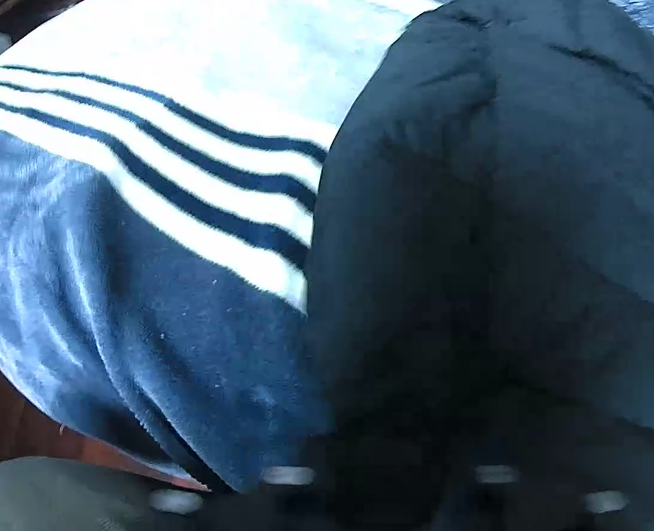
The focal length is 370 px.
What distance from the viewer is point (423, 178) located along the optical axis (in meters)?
0.148

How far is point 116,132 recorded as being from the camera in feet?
0.577

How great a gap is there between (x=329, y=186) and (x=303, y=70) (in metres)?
0.112

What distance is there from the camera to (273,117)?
0.185m

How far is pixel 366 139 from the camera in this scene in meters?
0.159

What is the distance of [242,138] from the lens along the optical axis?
0.175m

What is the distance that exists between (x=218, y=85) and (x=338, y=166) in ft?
0.360

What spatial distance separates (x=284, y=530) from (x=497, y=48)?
0.967 ft

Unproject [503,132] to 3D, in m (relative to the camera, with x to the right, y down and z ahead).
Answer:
(0.087, -0.072, 0.165)

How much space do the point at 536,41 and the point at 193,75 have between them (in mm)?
264

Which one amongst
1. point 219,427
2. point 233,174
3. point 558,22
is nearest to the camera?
point 219,427

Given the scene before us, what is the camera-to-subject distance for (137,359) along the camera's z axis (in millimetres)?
114

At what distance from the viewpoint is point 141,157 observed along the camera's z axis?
166 mm

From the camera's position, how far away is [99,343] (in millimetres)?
114

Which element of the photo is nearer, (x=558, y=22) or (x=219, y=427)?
(x=219, y=427)

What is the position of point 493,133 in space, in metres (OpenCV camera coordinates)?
(0.082, -0.070, 0.165)

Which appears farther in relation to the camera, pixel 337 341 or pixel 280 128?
pixel 280 128

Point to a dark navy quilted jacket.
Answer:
(533, 259)
